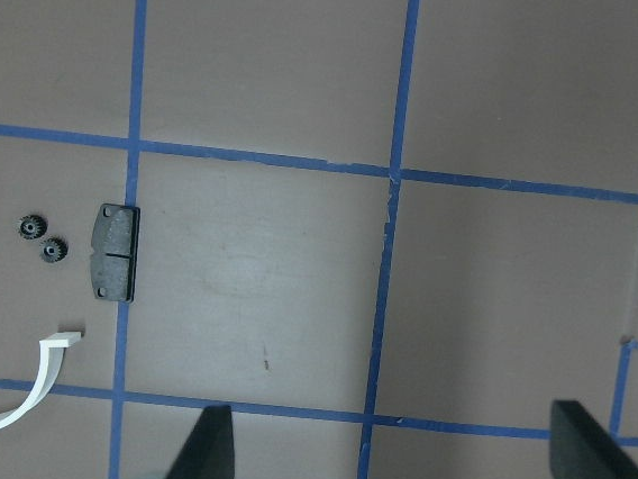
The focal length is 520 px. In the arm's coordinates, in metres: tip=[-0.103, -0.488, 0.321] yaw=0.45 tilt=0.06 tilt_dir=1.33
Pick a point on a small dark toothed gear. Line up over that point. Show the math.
Small dark toothed gear: pixel (32, 225)
Spot straight below the gripper: (351, 264)
Gap right in the image ≈ -0.291 m
Gap up in the image ≈ 0.043 m
Image right, in the arm's axes = (cos(yaw), sin(yaw)) = (cos(0.45), sin(0.45)) = (0.900, 0.435)
Image up, in the arm's axes = (-sin(yaw), cos(yaw)) = (-0.435, 0.900)
Move = gap right × image right + gap up × image up = -0.291 × (0.900, 0.435) + 0.043 × (-0.435, 0.900) = (-0.281, -0.088) m
Target = tip + move = (-0.103, -0.488) + (-0.281, -0.088) = (-0.384, -0.576) m
Length of the move = √((-0.281)² + (-0.088)²) = 0.294 m
Lined up to begin with (within 0.02 m)? 0.294 ≥ 0.02, so no
